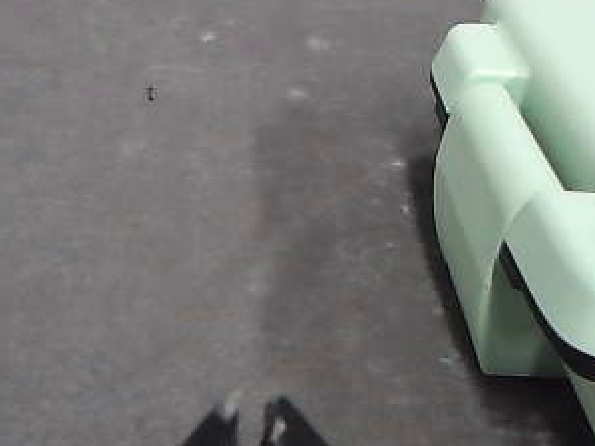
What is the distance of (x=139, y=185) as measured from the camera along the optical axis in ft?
1.263

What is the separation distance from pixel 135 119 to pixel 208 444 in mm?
342

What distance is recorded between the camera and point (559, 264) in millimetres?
241

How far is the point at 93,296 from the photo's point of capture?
1.054ft

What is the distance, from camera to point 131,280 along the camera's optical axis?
1.087 ft

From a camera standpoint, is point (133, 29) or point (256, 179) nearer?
point (256, 179)

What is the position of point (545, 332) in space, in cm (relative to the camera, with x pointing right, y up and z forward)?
(6.5, -2.9, 24.3)

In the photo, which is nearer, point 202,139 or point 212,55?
point 202,139

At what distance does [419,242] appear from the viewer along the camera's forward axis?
1.230 feet

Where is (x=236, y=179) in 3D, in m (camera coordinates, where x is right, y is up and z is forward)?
(-0.027, 0.019, 0.398)

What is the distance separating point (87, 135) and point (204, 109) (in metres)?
0.063

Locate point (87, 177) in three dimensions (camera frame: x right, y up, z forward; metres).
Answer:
(-0.090, 0.019, 0.385)

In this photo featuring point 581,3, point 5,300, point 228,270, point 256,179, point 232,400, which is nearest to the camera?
point 232,400

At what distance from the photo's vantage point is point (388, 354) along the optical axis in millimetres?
315

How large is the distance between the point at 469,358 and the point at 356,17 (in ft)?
1.032

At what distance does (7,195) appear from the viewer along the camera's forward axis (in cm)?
36.6

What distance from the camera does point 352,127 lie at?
45.2 cm

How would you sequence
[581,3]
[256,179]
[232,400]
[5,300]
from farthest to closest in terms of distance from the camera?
[256,179] → [581,3] → [5,300] → [232,400]

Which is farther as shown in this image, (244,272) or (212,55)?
(212,55)

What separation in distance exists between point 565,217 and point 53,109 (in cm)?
26.6

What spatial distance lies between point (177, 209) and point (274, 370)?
0.099 m

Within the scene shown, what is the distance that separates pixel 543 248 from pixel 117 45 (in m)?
0.320

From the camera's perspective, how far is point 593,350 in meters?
0.231
